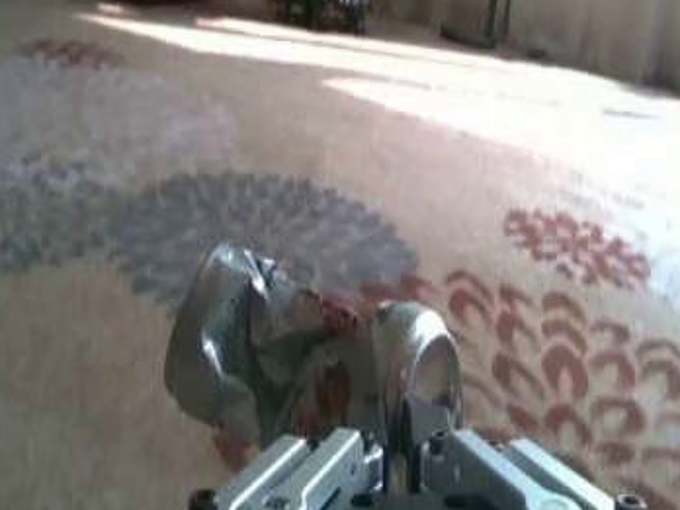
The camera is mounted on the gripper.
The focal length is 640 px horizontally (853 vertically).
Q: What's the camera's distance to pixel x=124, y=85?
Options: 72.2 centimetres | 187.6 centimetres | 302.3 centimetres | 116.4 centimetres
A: 116.4 centimetres
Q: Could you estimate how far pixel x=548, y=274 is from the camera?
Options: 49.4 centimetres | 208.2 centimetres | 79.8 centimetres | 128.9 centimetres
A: 79.8 centimetres
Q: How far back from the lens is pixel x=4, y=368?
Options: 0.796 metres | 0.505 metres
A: 0.505 metres
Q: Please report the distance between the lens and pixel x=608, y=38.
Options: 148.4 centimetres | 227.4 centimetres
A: 227.4 centimetres
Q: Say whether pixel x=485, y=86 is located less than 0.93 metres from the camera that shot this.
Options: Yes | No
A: No
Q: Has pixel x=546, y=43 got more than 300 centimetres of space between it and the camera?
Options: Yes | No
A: No
